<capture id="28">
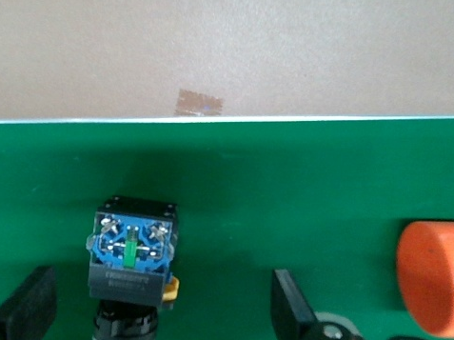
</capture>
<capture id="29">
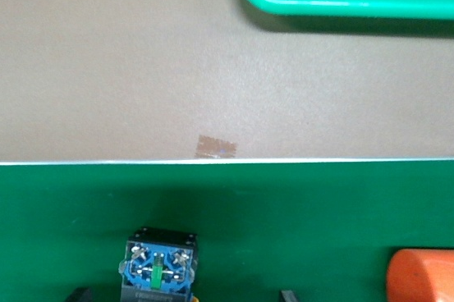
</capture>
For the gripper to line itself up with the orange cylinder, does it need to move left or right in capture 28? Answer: right
